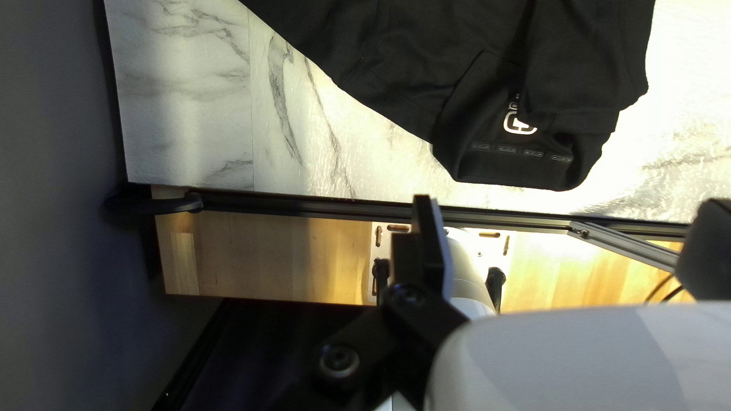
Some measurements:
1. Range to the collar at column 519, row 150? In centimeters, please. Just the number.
50.6
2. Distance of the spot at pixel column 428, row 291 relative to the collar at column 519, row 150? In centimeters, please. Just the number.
44.4
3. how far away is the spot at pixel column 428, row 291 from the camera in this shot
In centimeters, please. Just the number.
10.2
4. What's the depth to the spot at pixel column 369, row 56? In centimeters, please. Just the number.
48.7
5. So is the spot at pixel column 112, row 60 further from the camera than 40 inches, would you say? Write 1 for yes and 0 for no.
0
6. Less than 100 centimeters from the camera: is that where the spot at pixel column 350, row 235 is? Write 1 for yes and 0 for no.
1
